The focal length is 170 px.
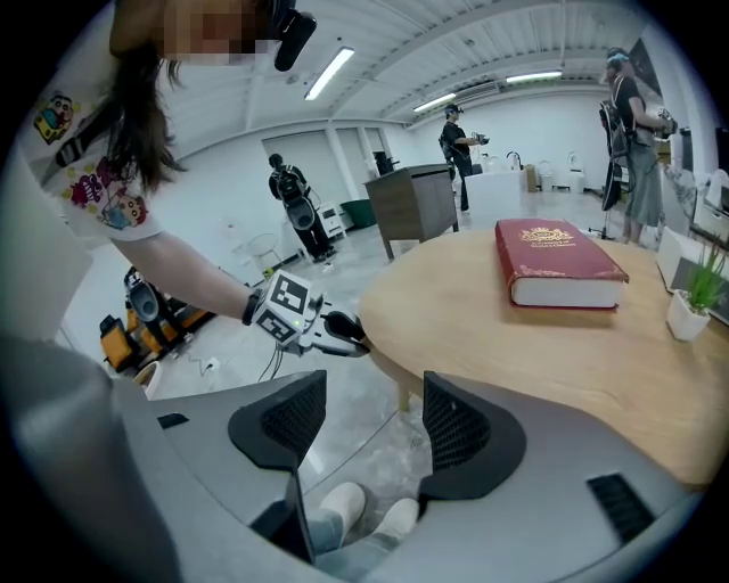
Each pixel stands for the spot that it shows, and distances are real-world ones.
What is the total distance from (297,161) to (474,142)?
11.173 feet

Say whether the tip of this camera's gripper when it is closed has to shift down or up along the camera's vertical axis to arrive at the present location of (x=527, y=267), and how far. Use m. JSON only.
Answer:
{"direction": "up", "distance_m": 0.083}

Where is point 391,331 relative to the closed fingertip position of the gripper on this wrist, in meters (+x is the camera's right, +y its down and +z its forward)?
(0.032, 0.009, 0.138)

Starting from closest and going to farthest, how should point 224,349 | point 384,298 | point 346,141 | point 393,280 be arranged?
point 384,298, point 393,280, point 224,349, point 346,141

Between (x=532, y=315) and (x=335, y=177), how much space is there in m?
4.585

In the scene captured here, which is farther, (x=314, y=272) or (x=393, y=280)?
(x=314, y=272)

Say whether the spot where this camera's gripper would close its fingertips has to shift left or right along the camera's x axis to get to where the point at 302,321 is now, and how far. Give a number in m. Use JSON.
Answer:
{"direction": "left", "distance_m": 0.093}

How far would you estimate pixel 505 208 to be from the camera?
5.847 ft

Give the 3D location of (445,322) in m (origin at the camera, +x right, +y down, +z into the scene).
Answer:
(0.099, 0.046, 0.225)

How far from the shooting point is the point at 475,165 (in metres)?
3.468

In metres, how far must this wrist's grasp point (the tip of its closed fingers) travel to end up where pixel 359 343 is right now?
0.193

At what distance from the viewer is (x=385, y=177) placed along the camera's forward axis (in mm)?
1192

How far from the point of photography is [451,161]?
87.86 inches

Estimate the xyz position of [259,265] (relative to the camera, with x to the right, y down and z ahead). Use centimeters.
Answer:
(-220.9, -44.9, 291.3)

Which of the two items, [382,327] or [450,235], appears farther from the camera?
[450,235]

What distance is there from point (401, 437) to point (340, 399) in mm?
293

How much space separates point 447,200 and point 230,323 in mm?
2720

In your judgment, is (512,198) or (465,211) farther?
(465,211)

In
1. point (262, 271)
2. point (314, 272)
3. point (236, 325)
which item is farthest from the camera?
point (262, 271)

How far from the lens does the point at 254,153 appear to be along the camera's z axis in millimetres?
2359

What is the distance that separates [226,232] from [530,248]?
352.0 centimetres

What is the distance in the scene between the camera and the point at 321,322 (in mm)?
279

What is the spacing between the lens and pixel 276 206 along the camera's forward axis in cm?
289.4

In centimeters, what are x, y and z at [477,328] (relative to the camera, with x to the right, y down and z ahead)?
(13.2, 5.0, 19.7)

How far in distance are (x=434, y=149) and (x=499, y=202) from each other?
13.510 feet

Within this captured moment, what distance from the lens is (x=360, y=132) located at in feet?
11.945

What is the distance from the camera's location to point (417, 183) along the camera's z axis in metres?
1.142
